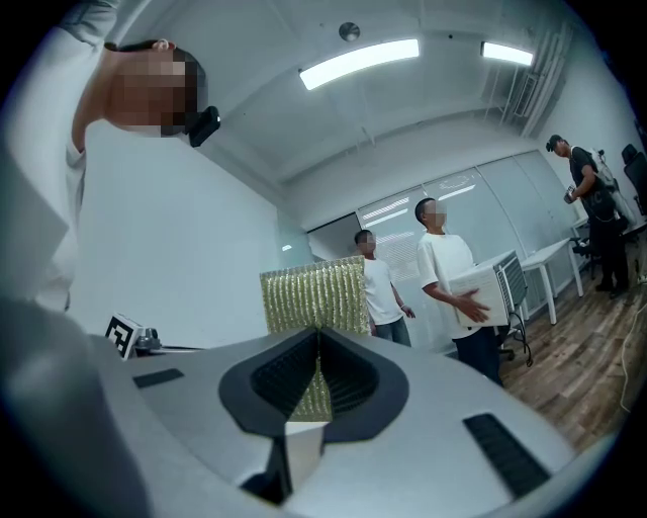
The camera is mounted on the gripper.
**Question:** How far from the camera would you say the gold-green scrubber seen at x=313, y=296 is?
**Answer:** 0.11 m

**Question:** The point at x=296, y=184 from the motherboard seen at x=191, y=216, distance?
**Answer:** no motherboard visible

